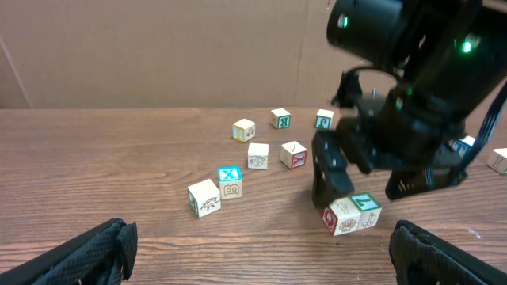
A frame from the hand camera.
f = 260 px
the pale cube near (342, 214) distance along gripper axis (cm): 15.3
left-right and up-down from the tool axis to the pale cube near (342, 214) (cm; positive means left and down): [-9.9, 12.5]
